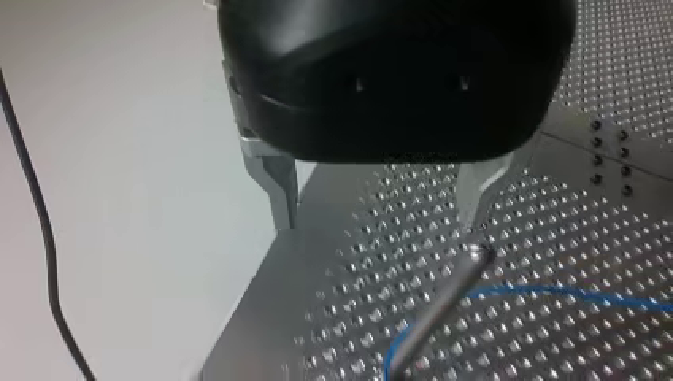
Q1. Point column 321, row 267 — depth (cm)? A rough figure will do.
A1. It's 36 cm away.

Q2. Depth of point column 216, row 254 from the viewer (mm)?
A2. 355 mm from the camera.

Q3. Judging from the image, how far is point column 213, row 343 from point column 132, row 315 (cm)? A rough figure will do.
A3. Straight line: 6 cm.

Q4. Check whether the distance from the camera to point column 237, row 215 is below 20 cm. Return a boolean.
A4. False

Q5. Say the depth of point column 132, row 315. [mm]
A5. 316 mm from the camera.

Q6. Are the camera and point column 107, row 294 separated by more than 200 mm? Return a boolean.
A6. True

